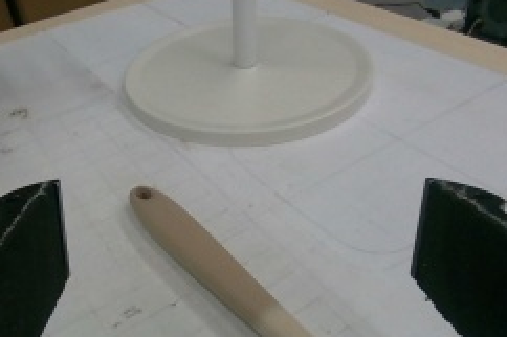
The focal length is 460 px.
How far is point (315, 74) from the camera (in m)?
0.363
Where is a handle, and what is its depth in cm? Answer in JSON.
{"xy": [185, 239], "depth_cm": 23.8}
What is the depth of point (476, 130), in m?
0.303
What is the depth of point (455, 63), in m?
0.375
